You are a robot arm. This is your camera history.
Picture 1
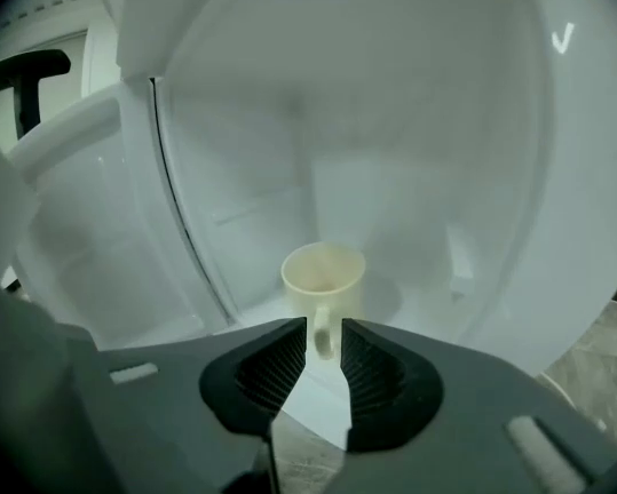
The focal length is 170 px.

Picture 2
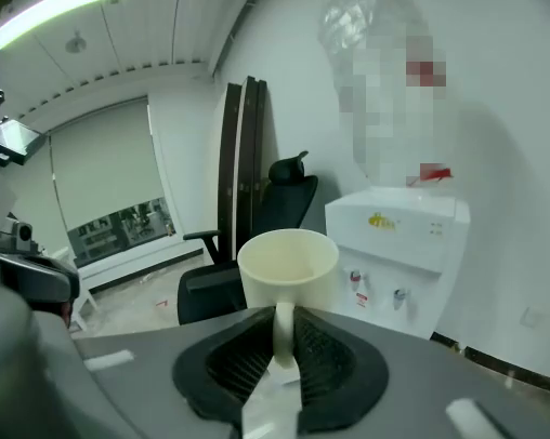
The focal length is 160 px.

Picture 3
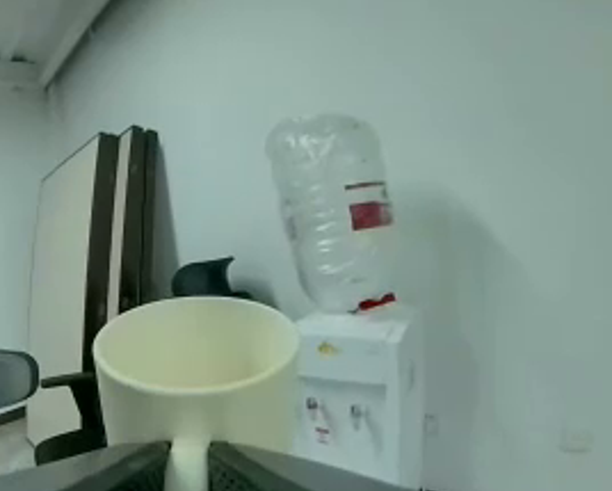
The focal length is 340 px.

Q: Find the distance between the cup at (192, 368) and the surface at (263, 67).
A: About 139.4 cm.
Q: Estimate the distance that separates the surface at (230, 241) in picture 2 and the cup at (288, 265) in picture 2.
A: Close to 120.2 cm.
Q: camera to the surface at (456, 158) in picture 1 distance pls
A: 20.7 cm.
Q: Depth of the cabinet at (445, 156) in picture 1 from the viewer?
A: Looks like 21.7 cm.
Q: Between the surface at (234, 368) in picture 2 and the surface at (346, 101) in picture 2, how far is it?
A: Roughly 47.6 cm.
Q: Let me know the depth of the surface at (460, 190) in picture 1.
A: Somewhere near 21.9 cm.
